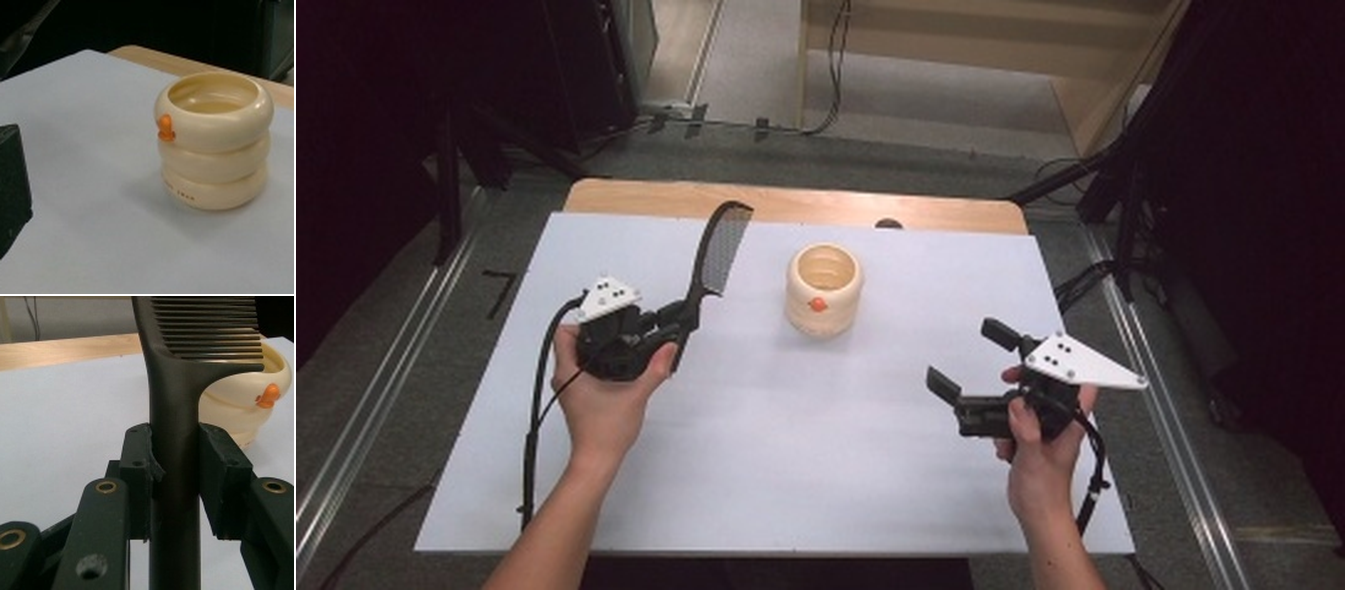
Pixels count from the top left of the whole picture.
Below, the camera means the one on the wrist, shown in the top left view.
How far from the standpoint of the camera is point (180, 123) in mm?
283

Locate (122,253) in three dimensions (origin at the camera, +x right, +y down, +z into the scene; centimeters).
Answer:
(-2.0, 8.8, 30.2)

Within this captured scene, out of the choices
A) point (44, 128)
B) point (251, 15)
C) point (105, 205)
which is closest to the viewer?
point (105, 205)

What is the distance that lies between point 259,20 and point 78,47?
79.2 cm

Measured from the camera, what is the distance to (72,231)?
0.330m

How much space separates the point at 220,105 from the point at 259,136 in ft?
0.213

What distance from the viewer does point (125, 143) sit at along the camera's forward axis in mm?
433

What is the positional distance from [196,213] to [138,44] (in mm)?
1453

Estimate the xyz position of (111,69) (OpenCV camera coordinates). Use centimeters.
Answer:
(-5.8, -13.4, 62.4)

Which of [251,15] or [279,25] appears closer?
[251,15]

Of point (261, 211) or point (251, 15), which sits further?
point (251, 15)

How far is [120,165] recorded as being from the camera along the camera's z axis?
40.0 centimetres

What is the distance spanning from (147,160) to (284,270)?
187 millimetres

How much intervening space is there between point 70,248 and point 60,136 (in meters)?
0.183

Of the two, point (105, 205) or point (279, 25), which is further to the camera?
point (279, 25)

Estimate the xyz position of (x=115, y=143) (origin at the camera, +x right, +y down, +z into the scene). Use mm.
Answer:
(-36, -4, 435)

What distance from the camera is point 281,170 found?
1.186 feet

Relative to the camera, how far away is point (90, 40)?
148.9 cm

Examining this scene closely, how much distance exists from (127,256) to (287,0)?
172.7cm

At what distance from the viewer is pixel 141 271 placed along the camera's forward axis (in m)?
0.285

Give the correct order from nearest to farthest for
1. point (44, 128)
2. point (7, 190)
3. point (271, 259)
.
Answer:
point (7, 190)
point (271, 259)
point (44, 128)

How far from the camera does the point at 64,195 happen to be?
372 mm

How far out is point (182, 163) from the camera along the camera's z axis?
30.5 centimetres
